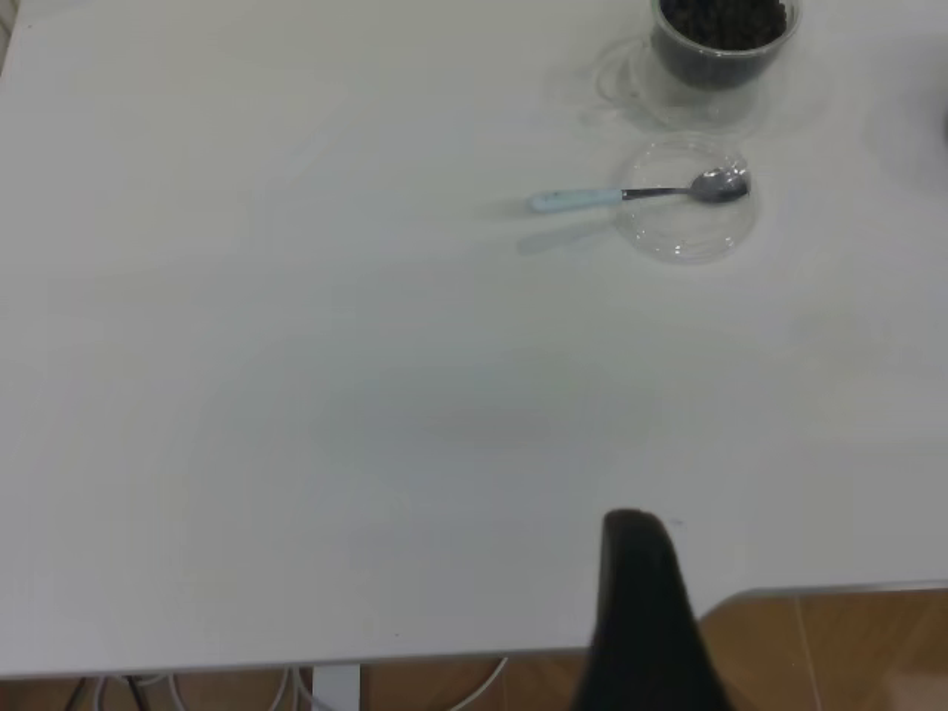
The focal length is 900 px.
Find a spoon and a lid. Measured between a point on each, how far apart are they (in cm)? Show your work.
Spoon: at (719, 185), depth ≈ 55.2 cm
Lid: at (676, 228), depth ≈ 54.4 cm
Gap across the image ≈ 3.9 cm
Depth gap = 55.2 − 54.4 = 0.8 cm
Straight-line distance = √(gap across the image² + depth gap²) = √(3.9² + 0.8²) = 4.0 cm
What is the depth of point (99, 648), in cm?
44.5
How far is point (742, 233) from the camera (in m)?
0.54
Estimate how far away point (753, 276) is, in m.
0.53
